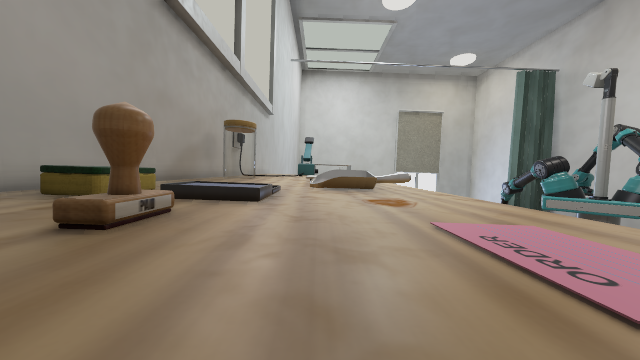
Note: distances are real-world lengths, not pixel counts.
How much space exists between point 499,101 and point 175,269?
439.1 centimetres

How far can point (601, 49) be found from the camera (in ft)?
7.085

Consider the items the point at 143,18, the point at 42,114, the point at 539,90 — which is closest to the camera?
the point at 42,114

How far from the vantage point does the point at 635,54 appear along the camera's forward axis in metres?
1.923

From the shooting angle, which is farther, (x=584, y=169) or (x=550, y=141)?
(x=550, y=141)

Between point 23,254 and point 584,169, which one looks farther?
point 584,169

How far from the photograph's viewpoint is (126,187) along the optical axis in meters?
0.150

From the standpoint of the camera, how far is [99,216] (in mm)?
126

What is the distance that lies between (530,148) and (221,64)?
3.188m

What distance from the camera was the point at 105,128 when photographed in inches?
5.47

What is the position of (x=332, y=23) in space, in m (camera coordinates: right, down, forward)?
(0.141, -1.766, 2.628)

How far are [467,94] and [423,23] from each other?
6.219 feet

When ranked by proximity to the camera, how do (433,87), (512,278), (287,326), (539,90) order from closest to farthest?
(287,326) → (512,278) → (539,90) → (433,87)

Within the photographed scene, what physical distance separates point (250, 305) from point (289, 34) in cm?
279.2

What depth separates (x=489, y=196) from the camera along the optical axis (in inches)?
138.09

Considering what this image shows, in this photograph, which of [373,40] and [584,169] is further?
[373,40]

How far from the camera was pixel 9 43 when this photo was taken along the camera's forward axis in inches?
10.48

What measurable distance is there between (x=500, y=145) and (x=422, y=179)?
1.153m

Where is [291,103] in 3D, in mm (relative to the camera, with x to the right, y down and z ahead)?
(-335, -899, 2736)

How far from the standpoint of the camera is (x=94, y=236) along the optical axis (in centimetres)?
11.7

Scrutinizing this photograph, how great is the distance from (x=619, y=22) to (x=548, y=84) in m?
0.625

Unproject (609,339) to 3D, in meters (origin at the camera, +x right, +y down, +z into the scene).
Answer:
(0.069, 0.038, 0.055)

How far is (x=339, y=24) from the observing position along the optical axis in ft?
8.667
